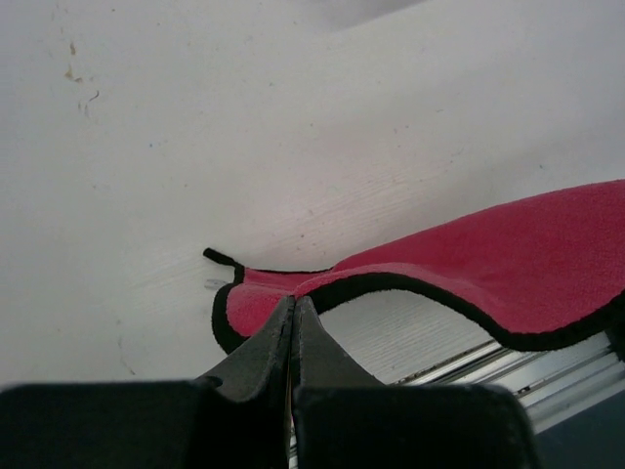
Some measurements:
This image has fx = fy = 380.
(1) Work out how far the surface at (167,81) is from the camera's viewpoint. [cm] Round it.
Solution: approx. 45 centimetres
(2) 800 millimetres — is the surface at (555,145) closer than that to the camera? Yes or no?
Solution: yes
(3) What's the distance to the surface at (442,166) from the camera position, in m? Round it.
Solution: approx. 0.46 metres
